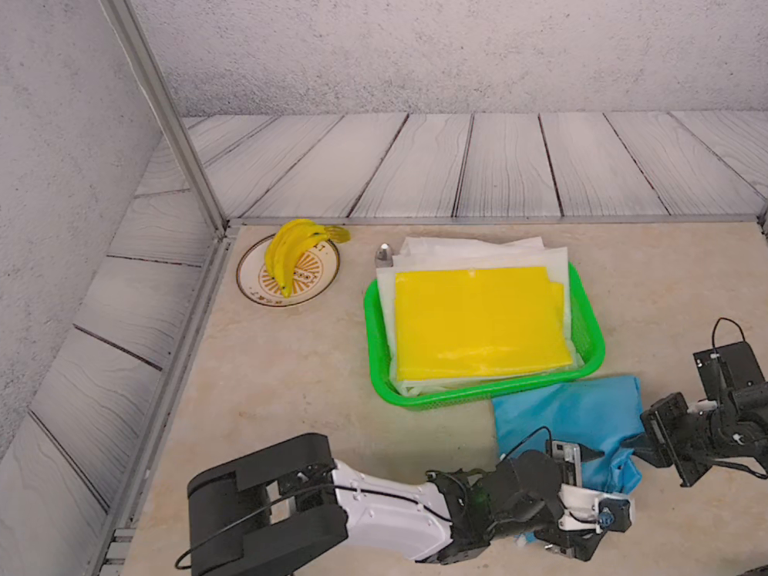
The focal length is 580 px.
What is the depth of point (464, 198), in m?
1.235
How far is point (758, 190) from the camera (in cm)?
122.7
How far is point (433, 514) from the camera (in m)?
0.591
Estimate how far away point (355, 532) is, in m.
0.495
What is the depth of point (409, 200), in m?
1.239
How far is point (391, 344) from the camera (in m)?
0.955
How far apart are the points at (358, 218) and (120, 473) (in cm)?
63.7
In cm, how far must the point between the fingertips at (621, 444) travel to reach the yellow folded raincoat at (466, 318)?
31.0
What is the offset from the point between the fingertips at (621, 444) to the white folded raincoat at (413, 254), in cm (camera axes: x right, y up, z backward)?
-30.5, 26.5, -20.7
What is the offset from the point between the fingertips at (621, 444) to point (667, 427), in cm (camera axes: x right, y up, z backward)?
3.3, 4.8, 8.6
